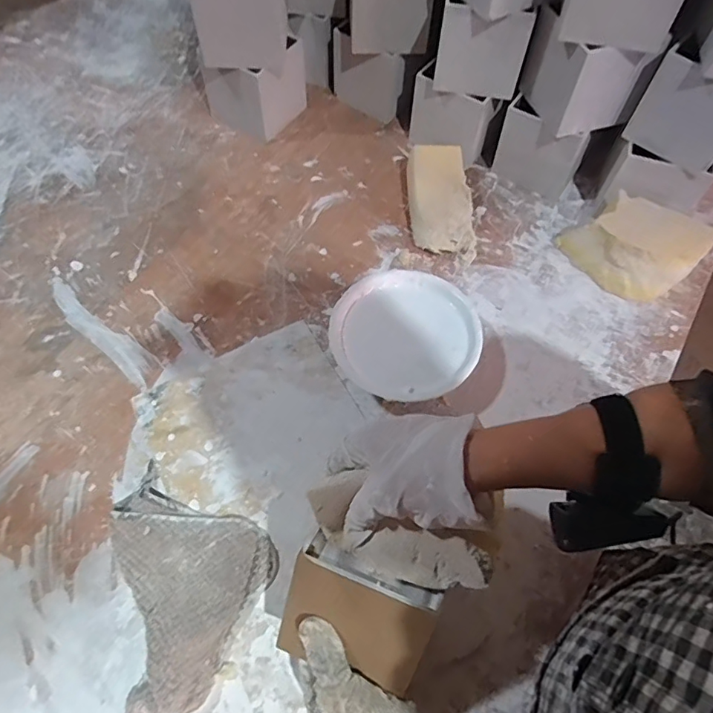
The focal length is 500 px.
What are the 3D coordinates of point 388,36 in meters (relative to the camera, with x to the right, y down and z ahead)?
(0.047, -0.468, 0.754)

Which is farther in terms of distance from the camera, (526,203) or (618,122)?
(526,203)

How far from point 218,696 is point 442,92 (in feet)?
2.561

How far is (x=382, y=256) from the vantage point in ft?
2.322

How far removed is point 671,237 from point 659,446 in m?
0.437

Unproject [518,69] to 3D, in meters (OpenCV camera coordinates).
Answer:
(0.217, -0.382, 0.682)

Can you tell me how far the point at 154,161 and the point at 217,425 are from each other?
464 millimetres

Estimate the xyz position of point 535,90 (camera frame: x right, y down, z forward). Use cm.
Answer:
(23.5, -34.9, 67.1)

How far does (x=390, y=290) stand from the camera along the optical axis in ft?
2.058

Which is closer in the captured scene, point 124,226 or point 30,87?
point 124,226

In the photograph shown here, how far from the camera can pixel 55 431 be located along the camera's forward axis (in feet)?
1.896

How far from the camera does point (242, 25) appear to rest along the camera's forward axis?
68.7 cm

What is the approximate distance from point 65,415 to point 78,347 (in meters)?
0.093

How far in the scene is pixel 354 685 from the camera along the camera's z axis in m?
0.363

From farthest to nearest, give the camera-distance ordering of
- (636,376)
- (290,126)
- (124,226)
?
(290,126)
(124,226)
(636,376)

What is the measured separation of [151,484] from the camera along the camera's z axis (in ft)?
1.786

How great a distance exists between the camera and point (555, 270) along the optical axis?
69.3cm

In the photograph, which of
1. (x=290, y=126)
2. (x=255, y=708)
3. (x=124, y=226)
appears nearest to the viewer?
(x=255, y=708)

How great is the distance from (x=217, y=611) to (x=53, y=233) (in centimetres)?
57.5

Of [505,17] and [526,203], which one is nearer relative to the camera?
[505,17]

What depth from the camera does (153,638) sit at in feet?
1.454

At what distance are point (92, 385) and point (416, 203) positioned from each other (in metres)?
0.483

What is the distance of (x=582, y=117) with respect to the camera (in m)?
0.655
